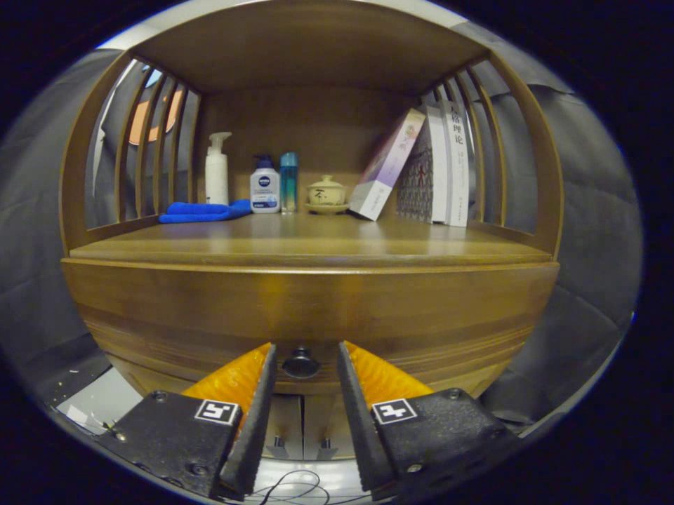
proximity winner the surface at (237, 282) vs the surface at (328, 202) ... surface at (237, 282)
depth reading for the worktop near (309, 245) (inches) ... 6.4
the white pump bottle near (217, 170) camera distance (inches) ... 14.0
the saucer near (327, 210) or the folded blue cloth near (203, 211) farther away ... saucer
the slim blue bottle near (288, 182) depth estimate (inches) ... 16.7
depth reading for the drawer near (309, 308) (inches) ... 5.2
